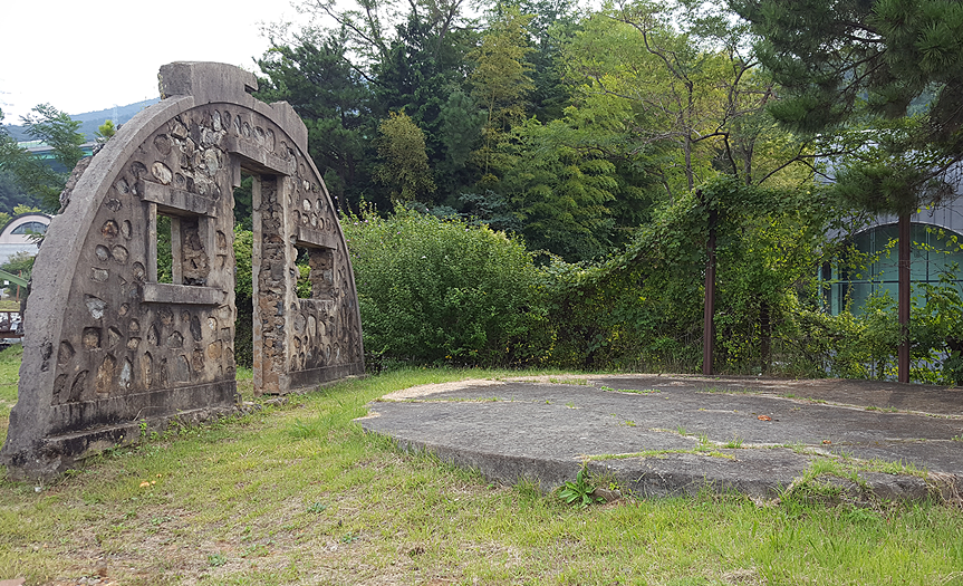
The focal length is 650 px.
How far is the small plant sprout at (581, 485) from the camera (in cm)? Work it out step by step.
Edge pixels: (558, 498), (588, 473)
Physical span ≈ 18.0 cm
Span in the image = √((588 − 558)² + (498 − 473)²) = 39 px
Distance from the camera = focal length × physical span ÷ span in the image = 650 × 18.0 ÷ 39 = 300.0 cm
